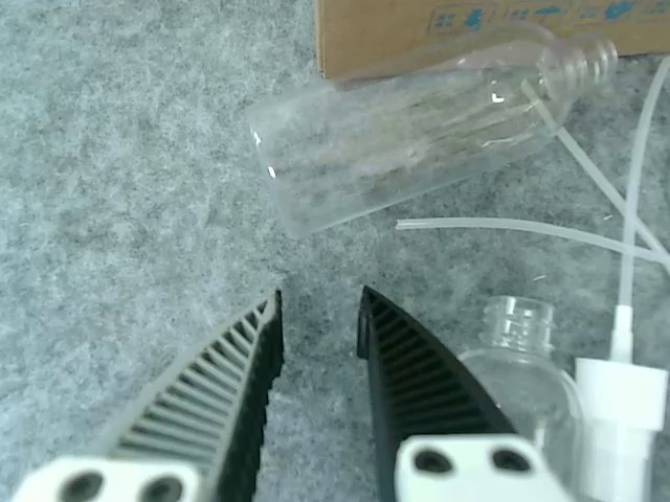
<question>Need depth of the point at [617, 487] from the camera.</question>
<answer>Around 13.9 cm</answer>
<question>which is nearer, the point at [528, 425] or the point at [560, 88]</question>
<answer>The point at [528, 425]</answer>
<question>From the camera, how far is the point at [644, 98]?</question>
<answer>Around 17.7 cm</answer>
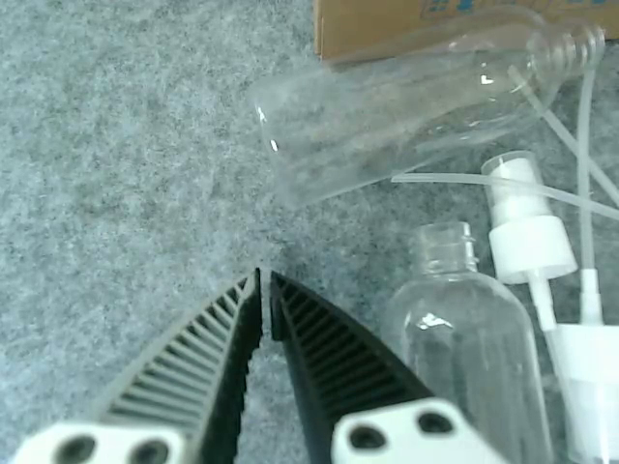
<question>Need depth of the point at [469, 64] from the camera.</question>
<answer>Around 16.4 cm</answer>
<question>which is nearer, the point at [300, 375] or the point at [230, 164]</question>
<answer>The point at [300, 375]</answer>
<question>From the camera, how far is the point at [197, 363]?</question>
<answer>Around 9.8 cm</answer>
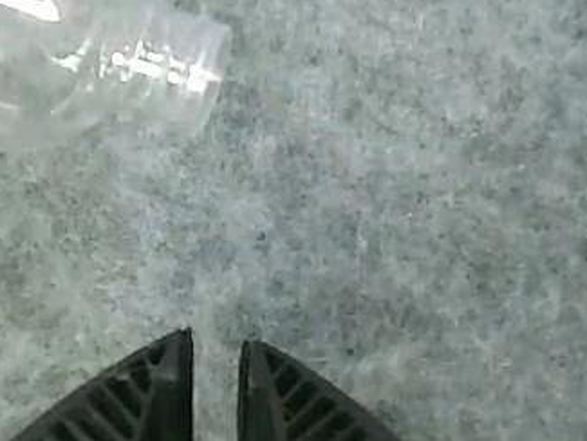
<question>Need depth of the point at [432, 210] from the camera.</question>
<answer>Around 15.0 cm</answer>
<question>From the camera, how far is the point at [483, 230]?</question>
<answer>Around 15.0 cm</answer>
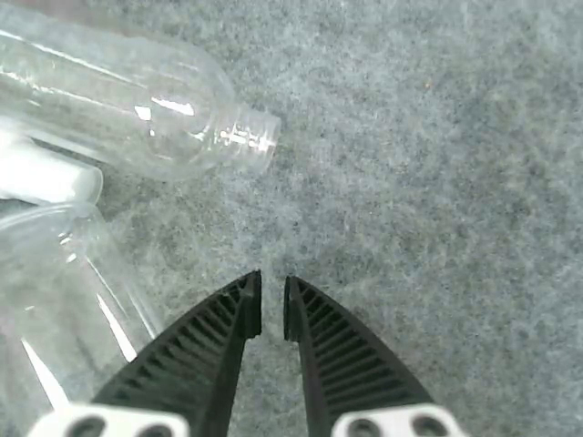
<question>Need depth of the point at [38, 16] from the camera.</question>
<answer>Around 15.5 cm</answer>
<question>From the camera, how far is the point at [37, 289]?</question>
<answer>Around 14.0 cm</answer>
